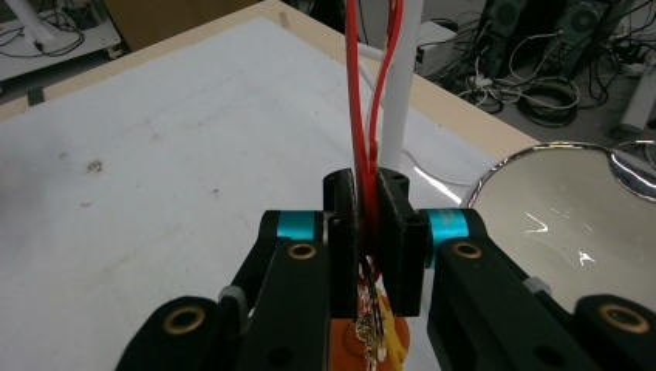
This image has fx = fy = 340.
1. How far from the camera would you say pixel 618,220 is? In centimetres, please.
21.8
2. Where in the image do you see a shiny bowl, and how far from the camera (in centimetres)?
559,209, 24.3 centimetres
